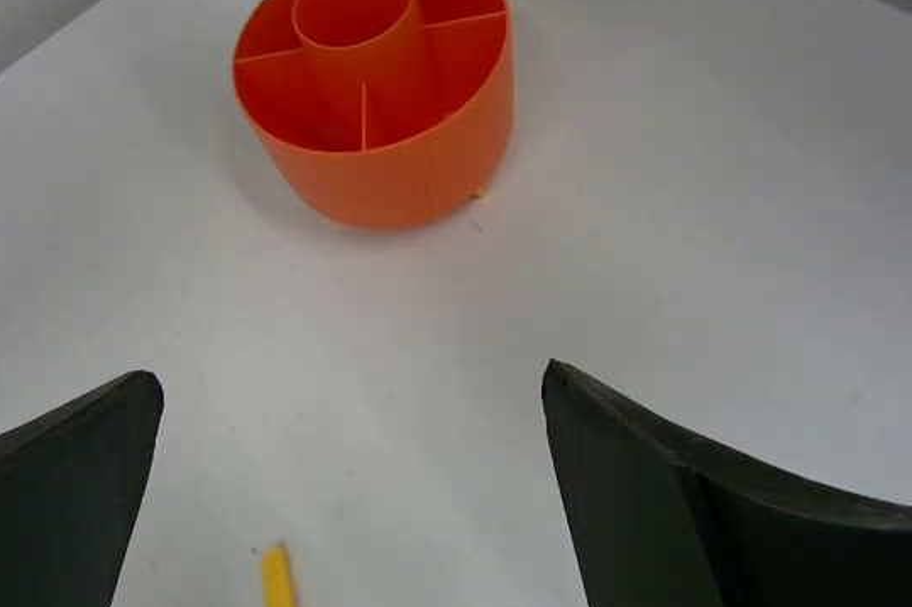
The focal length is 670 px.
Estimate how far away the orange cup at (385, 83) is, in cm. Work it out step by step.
Actual size ≈ 14.6 cm
Opposite edges: (236, 83), (511, 83)
Apparent size = 511 - 236 = 275 px
Depth = focal length × actual size / apparent size = 670 × 14.6 / 275 = 35.6 cm
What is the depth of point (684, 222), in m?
0.365
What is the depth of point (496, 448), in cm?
33.6
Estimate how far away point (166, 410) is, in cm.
38.9
